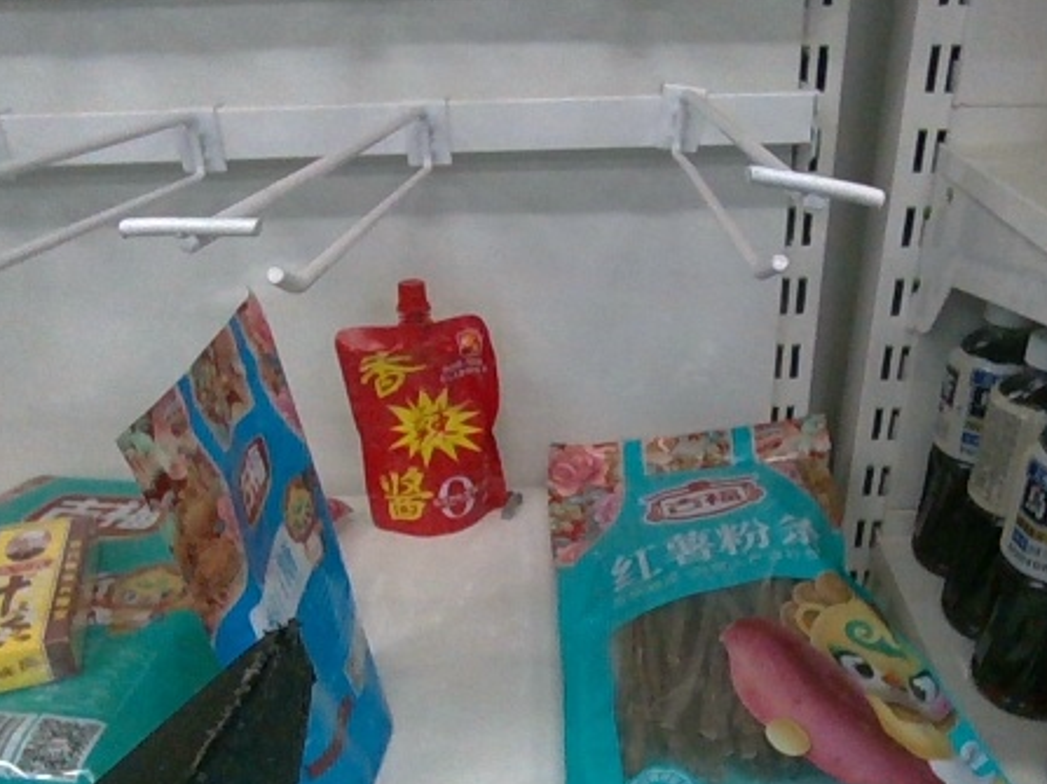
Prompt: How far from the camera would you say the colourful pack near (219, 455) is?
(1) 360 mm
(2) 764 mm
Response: 1

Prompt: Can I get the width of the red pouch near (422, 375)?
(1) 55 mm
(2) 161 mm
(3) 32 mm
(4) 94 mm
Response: 4

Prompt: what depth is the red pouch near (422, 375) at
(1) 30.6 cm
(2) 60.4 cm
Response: 2

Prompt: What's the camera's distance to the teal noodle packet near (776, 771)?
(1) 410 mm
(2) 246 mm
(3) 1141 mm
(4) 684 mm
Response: 1

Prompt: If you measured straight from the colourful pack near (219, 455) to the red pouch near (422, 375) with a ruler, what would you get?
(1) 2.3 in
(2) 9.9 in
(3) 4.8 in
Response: 2

